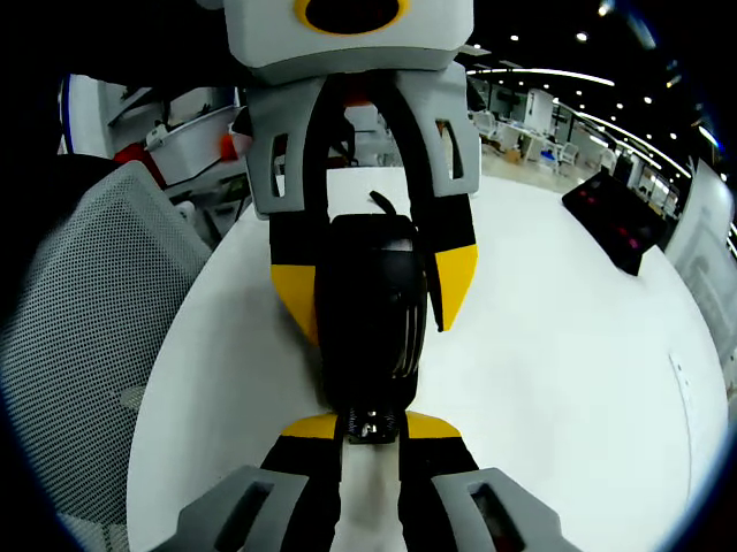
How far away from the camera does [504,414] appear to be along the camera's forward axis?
120 millimetres

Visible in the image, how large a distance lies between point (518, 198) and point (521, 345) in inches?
12.57

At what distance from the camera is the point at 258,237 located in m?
0.253

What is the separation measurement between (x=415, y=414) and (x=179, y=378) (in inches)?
6.47

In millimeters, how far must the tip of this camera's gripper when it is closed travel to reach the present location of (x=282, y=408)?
57

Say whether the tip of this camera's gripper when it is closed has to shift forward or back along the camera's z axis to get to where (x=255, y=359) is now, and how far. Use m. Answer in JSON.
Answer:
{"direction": "forward", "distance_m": 0.024}

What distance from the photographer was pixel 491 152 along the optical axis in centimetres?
306.9

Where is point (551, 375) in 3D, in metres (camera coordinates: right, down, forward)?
(0.131, 0.060, 0.134)

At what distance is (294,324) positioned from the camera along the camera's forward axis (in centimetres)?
17.2

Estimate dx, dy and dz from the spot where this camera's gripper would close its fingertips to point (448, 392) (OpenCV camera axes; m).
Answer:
(0.043, -0.001, 0.008)

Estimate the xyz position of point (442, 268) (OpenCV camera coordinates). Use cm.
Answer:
(3.3, -1.1, 10.7)

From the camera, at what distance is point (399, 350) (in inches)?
3.65

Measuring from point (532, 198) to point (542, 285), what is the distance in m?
0.270

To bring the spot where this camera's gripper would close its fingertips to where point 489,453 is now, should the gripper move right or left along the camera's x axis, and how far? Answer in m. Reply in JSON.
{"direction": "right", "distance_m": 0.064}

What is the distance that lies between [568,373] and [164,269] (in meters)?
0.398

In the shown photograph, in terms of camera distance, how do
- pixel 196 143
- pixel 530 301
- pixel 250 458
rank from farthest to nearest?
pixel 196 143 → pixel 530 301 → pixel 250 458

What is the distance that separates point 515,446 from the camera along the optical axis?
0.105 metres

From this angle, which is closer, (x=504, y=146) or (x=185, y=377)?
(x=185, y=377)

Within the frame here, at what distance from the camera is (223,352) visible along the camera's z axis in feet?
0.495

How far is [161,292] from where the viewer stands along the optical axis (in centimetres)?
19.3

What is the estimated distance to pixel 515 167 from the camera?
2.690 meters

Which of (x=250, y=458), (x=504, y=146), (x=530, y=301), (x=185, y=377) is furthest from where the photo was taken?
(x=504, y=146)

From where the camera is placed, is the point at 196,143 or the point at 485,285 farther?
the point at 196,143

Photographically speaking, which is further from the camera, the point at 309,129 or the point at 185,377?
the point at 185,377

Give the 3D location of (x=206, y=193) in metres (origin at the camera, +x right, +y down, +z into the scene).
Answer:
(-1.123, -0.679, 1.299)

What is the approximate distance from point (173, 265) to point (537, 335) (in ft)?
1.213

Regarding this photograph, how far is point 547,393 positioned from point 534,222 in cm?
26.6
